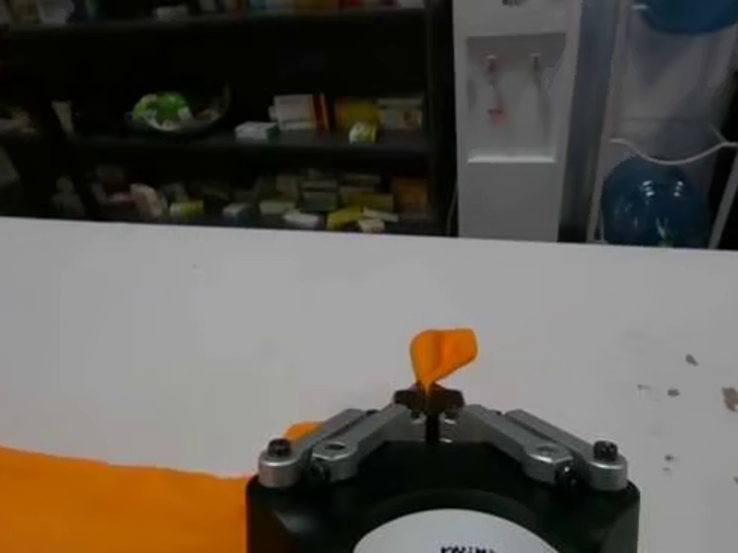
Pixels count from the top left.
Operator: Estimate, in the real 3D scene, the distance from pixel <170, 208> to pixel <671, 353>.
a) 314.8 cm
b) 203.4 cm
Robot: b)
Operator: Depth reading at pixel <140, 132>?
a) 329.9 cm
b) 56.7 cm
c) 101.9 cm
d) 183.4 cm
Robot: d)
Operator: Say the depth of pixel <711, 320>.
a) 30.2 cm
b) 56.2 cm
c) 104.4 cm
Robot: a)
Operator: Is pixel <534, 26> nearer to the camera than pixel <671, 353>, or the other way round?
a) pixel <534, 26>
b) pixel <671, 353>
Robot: b)
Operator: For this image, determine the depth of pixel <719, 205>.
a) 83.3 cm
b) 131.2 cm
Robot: b)
